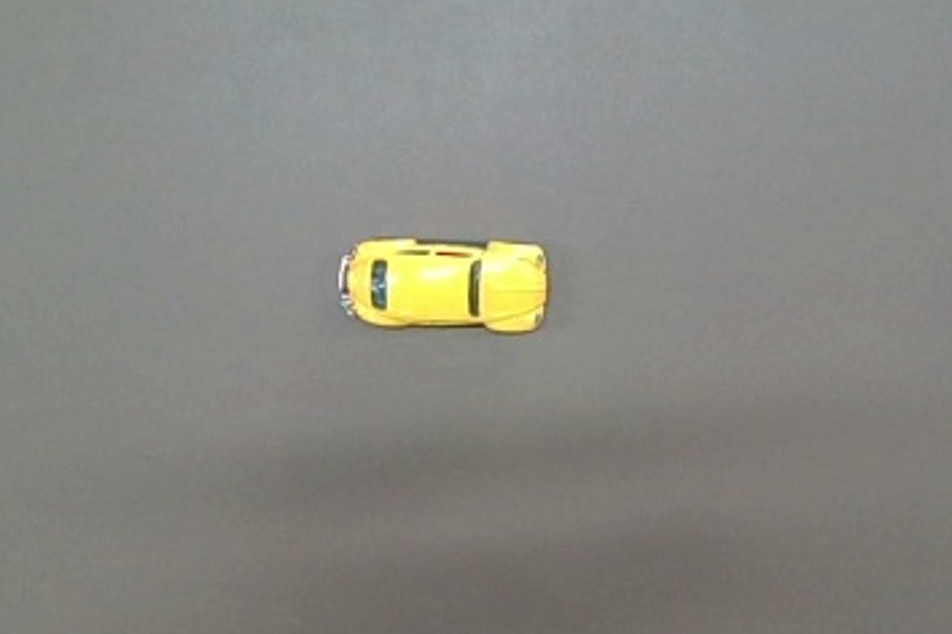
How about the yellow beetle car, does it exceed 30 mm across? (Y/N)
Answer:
Y.
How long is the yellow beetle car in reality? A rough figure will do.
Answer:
111 mm.
